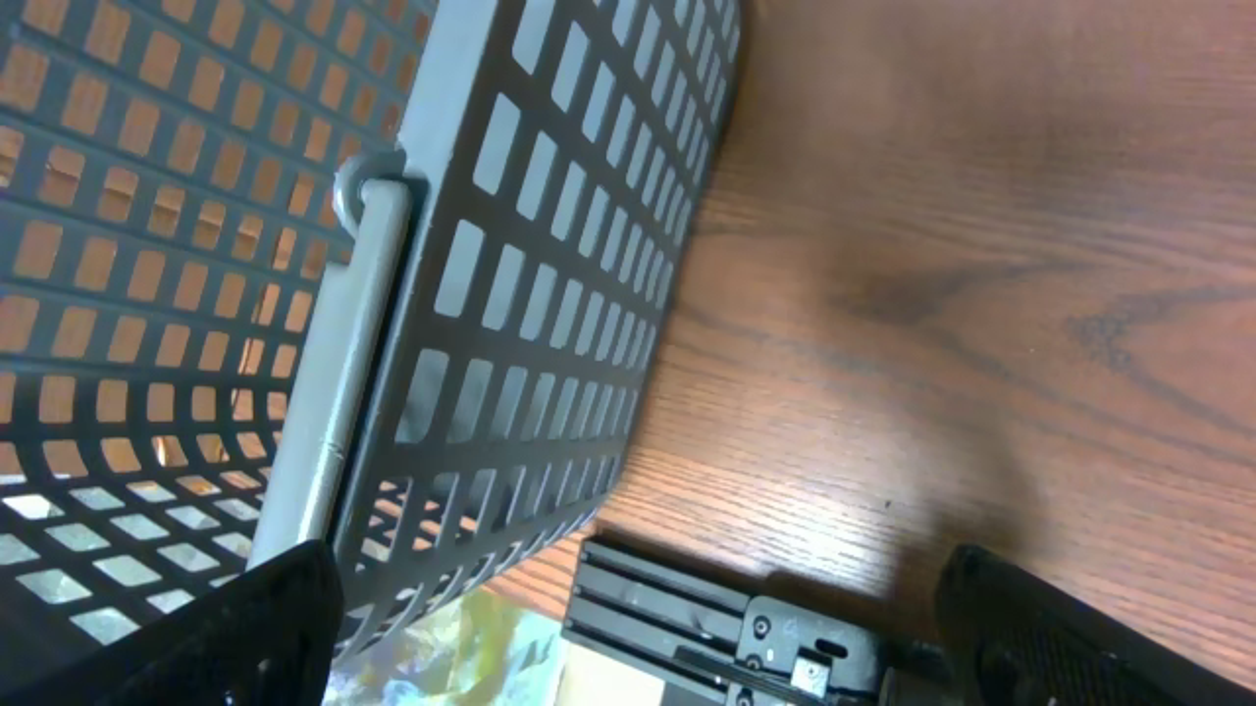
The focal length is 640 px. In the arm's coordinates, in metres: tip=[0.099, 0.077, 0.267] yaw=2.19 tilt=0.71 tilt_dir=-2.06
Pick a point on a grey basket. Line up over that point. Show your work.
Grey basket: at (493, 295)
Where the gripper would land: (812, 495)
Error right in the image ≈ -0.062 m
Error up in the image ≈ 0.063 m
Image right, in the arm's axes = (cos(yaw), sin(yaw)) = (cos(2.19), sin(2.19)) = (-0.580, 0.814)
Image up, in the arm's axes = (-sin(yaw), cos(yaw)) = (-0.814, -0.580)
Move = error right · image right + error up · image up = -0.062 · (-0.580, 0.814) + 0.063 · (-0.814, -0.580) = (-0.015, -0.087) m
Goal = tip + move = (0.099, 0.077) + (-0.015, -0.087) = (0.084, -0.010) m
Distance to move = √((-0.015)² + (-0.087)²) = 0.088 m
Already lined up (within 0.02 m)? 0.088 ≥ 0.02, so no
